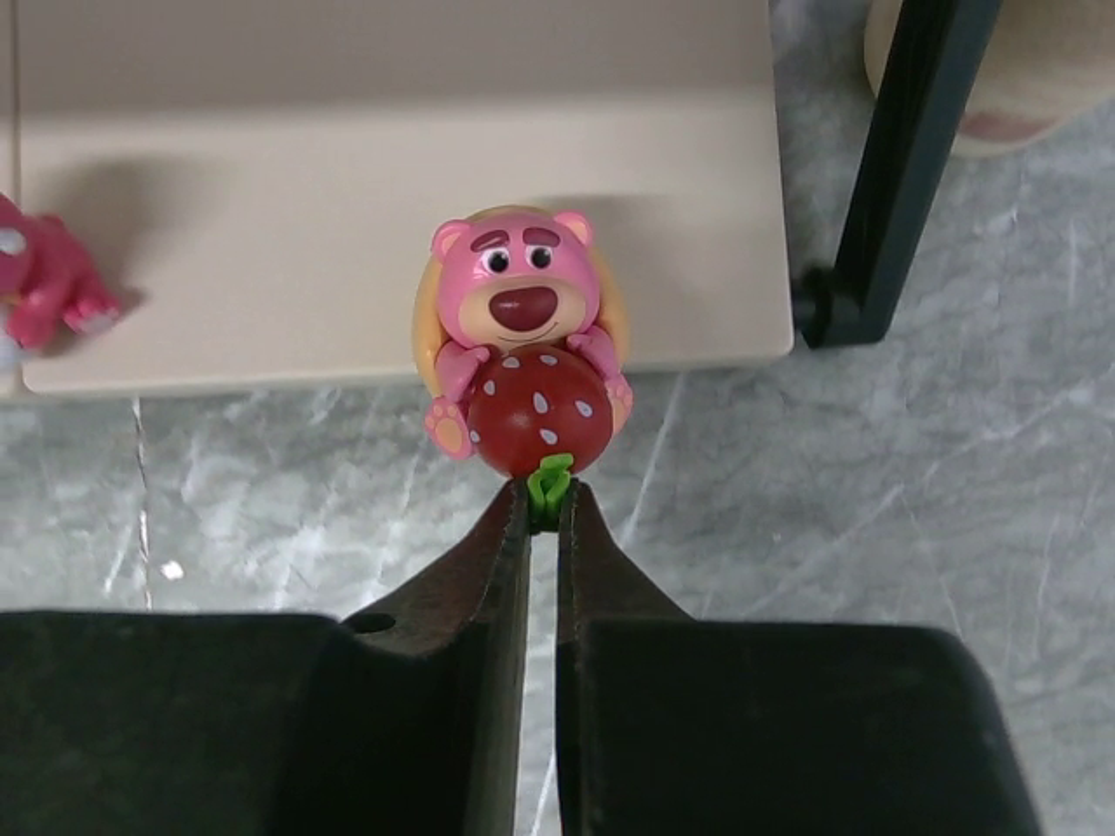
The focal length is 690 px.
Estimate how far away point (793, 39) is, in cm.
23.7
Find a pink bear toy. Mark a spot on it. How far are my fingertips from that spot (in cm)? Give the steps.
Where the fingertips would meet: pixel (545, 499), depth ≈ 14.9 cm
Pink bear toy: pixel (516, 277), depth ≈ 14.6 cm
Forward = object depth − fingertip depth = 14.6 − 14.9 = -0.3 cm
Right of the fingertips ≈ -0.6 cm
Down from the fingertips ≈ -4.7 cm
Distance = √(forward² + right² + down²) = √((-0.3)² + (-0.6)² + (-4.7)²) = 4.7 cm
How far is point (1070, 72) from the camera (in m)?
0.18
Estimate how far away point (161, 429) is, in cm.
22.6
